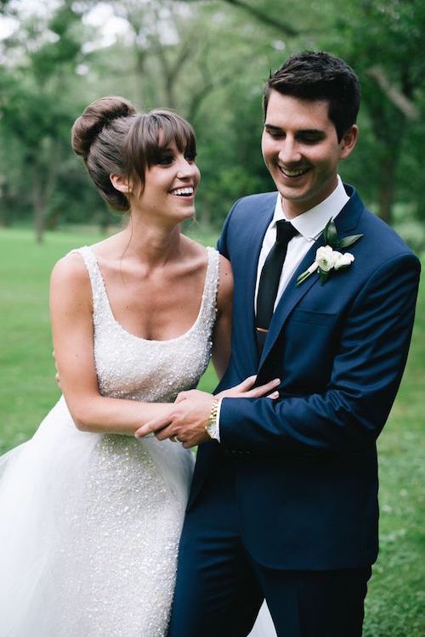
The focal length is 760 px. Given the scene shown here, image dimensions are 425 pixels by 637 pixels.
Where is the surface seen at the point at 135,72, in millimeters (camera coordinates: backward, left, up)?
(-34656, 3502, 11203)

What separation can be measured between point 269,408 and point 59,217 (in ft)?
176

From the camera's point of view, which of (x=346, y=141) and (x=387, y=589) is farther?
(x=387, y=589)

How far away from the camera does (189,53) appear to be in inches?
1287

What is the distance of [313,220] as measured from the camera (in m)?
2.80

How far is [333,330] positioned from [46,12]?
1968 cm

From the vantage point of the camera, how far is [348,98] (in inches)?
106

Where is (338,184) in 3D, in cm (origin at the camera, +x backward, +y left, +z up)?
(-283, -47, 50)

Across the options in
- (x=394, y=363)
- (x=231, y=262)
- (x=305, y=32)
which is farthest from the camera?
(x=305, y=32)

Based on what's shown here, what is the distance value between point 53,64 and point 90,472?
1989 centimetres

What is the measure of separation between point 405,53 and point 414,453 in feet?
18.0

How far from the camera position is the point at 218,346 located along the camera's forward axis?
3.25 metres

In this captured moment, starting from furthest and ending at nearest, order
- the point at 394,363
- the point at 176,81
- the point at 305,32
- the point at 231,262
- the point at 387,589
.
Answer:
1. the point at 176,81
2. the point at 305,32
3. the point at 387,589
4. the point at 231,262
5. the point at 394,363

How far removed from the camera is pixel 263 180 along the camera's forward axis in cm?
3562

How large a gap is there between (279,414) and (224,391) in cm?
28

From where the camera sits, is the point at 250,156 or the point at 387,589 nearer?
the point at 387,589

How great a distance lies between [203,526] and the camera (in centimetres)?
296

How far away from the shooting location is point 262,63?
24812mm

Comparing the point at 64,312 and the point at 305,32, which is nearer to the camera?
the point at 64,312

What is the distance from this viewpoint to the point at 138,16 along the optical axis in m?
28.8

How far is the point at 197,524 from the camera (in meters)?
2.98

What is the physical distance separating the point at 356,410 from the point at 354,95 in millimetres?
1114

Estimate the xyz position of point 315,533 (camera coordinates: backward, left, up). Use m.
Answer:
(-2.73, -0.37, -0.77)
